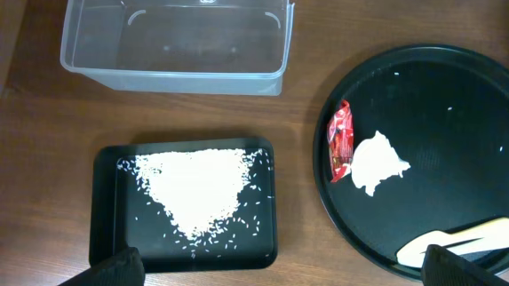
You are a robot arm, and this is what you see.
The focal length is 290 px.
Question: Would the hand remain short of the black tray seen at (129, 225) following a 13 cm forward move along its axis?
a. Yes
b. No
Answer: a.

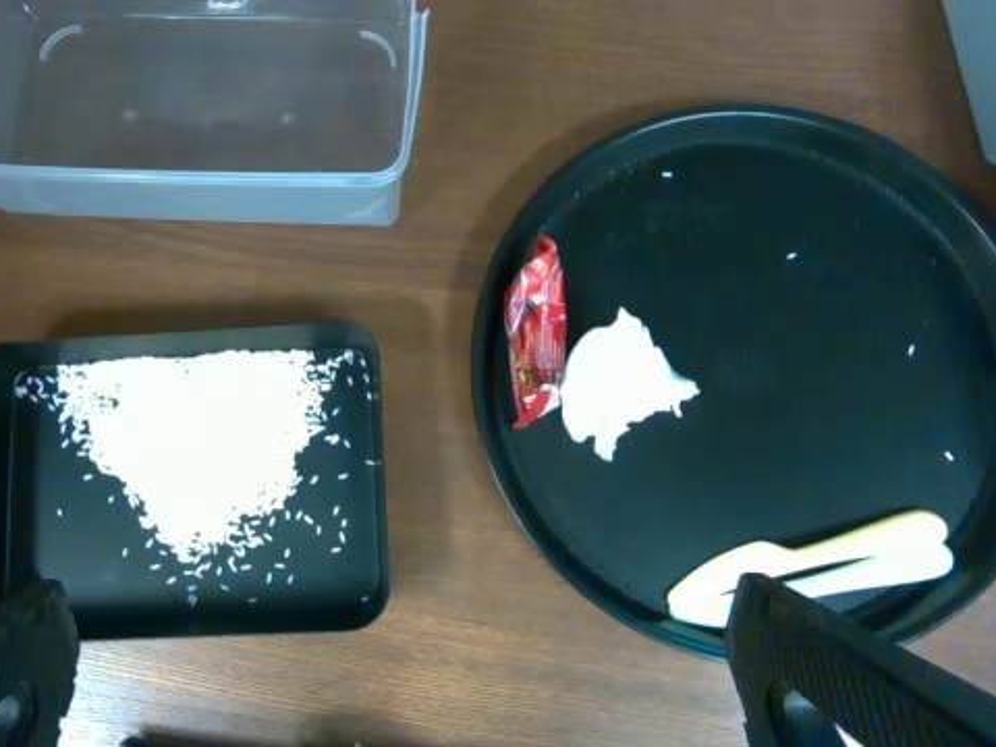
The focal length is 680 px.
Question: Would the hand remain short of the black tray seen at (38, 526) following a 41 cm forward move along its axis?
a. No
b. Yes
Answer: a.

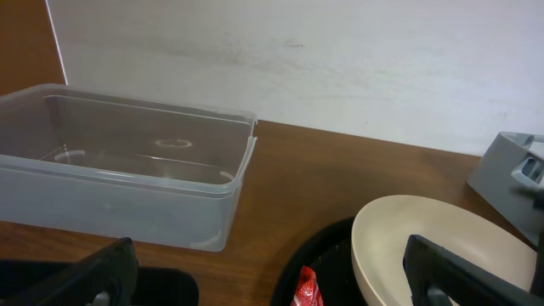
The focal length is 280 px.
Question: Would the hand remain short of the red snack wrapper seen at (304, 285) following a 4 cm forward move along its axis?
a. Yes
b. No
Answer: a.

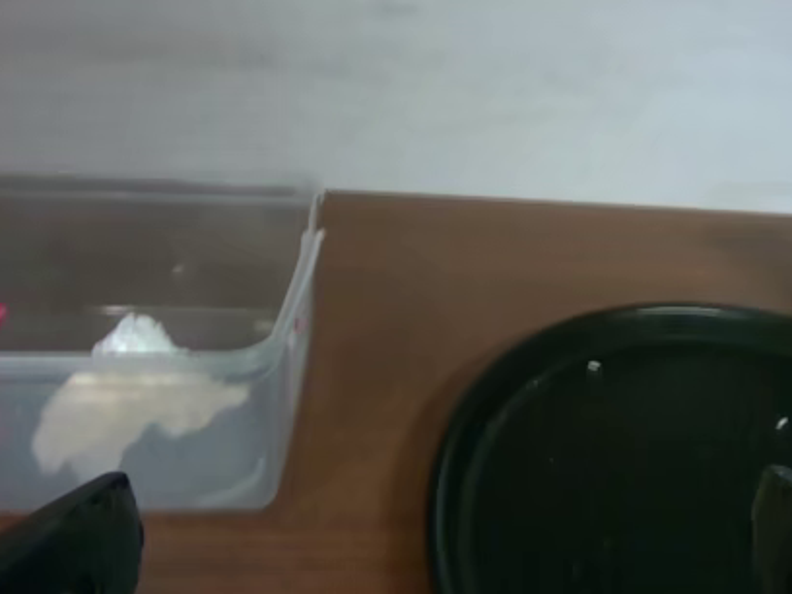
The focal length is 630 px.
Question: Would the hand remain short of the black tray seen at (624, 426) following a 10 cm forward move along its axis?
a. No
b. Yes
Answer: b.

